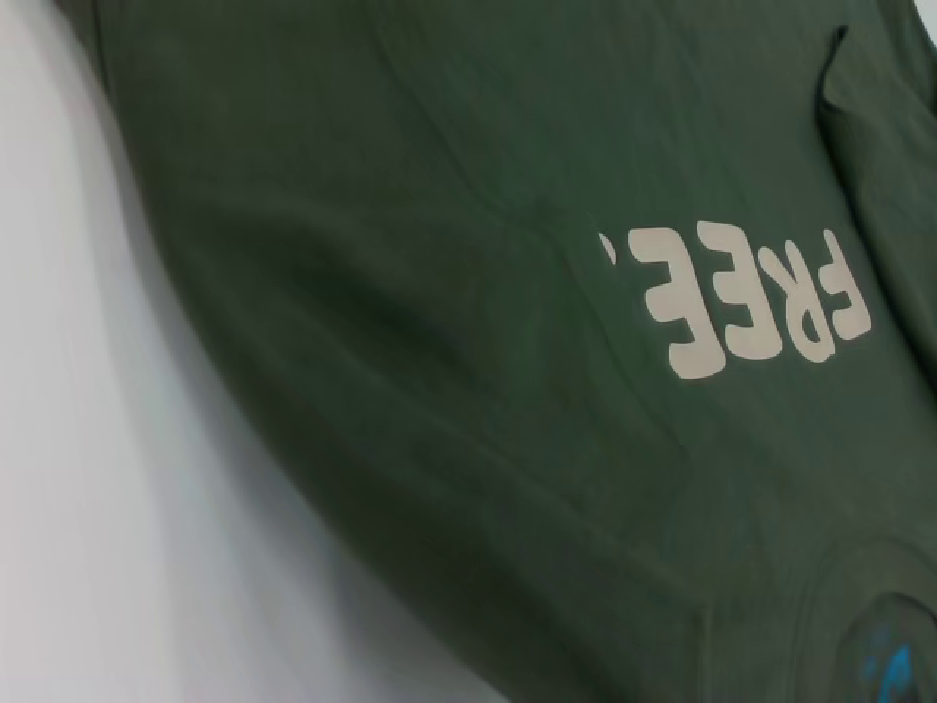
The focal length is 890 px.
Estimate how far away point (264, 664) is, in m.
0.177
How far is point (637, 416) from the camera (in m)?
0.264
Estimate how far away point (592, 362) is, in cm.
25.8
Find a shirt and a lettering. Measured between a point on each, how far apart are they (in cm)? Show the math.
Shirt: at (441, 293), depth ~ 22.4 cm
Lettering: at (760, 299), depth ~ 33.2 cm
Difference in the image plane ~ 11.6 cm
Depth difference = 33.2 - 22.4 = 10.8 cm
Total distance = sqrt(difference in the image plane**2 + depth difference**2) = sqrt(11.6**2 + 10.8**2) = 15.8 cm
